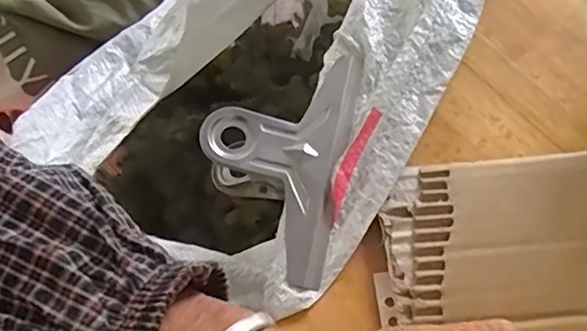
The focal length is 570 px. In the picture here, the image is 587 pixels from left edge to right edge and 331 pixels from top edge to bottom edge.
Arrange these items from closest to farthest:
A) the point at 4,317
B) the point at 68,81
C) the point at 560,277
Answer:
the point at 4,317 → the point at 560,277 → the point at 68,81

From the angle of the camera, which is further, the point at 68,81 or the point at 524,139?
the point at 68,81

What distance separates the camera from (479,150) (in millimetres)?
280

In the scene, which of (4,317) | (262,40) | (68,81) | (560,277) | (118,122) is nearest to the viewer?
(4,317)

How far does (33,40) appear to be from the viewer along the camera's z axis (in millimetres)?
600

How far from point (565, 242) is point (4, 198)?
0.23 m

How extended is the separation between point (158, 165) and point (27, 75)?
0.20 metres

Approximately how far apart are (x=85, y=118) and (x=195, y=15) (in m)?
0.13

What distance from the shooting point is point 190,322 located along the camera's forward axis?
20.7cm

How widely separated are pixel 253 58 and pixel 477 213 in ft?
1.34

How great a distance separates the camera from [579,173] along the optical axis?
26.0 centimetres

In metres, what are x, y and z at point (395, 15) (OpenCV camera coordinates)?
(0.057, -0.085, 0.319)

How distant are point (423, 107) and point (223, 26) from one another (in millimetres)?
285

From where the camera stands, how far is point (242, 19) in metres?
0.52

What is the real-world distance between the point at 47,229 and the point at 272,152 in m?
0.11

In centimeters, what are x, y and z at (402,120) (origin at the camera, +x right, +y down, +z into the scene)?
(5.3, -2.2, 27.7)

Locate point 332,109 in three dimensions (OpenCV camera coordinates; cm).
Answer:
(2.0, -2.9, 29.0)

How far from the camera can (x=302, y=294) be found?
246mm

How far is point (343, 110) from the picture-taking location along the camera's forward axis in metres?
0.29

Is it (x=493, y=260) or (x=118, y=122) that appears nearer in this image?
(x=493, y=260)

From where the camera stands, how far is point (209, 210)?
50.7cm

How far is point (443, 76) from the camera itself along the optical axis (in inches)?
11.30

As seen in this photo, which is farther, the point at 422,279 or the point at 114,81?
the point at 114,81
